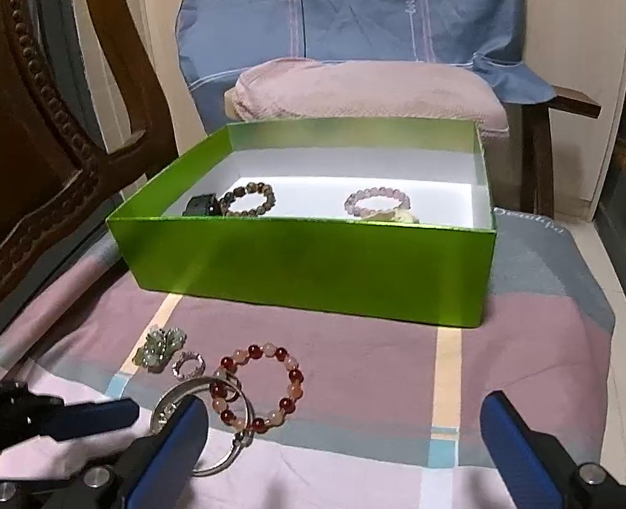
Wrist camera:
Question: So how far away from us is the spot at x=162, y=155 in this picture in cm?
Answer: 38.2 cm

Question: Tell which is farther away: the spot at x=256, y=453 or the spot at x=469, y=309.
Answer: the spot at x=469, y=309

Question: At what distance from the camera does the spot at x=549, y=394 appear in cm?
Answer: 16.6 cm

Question: Measured from the camera, is the spot at x=95, y=422 farther than the spot at x=254, y=205? (Y/N)
Answer: N

Question: Depth reading at the spot at x=409, y=9 in cm?
Answer: 81.0 cm

Question: How far off is the spot at x=162, y=155 from the spot at x=409, y=9 in cm?
Answer: 79.4 cm

Question: How far does the spot at x=469, y=309 sit from the spot at x=254, y=205 in cm?
Answer: 24.6 cm

